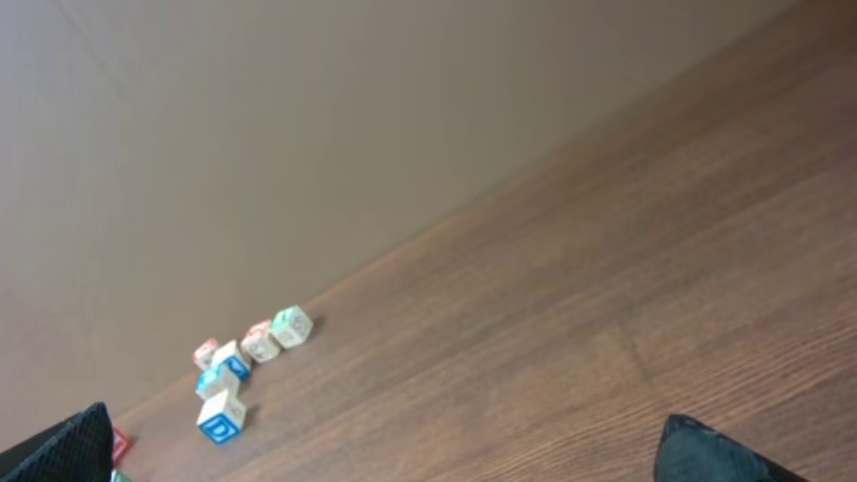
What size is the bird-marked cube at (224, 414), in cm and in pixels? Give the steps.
True size ≈ 4.1 cm
Edge pixels: (205, 434), (238, 401)
Size in the image = √((238 − 205)² + (434 − 401)²) = 47 px
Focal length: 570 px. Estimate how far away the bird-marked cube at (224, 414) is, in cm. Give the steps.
Distance from the camera = focal length × true size / size in the image = 570 × 4.1 / 47 = 49.7 cm
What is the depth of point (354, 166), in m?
0.62
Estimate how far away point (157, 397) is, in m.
0.71
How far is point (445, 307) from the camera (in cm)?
49.2
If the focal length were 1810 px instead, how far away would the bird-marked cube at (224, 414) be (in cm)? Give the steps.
Distance from the camera = focal length × true size / size in the image = 1810 × 4.1 / 47 = 157.9 cm
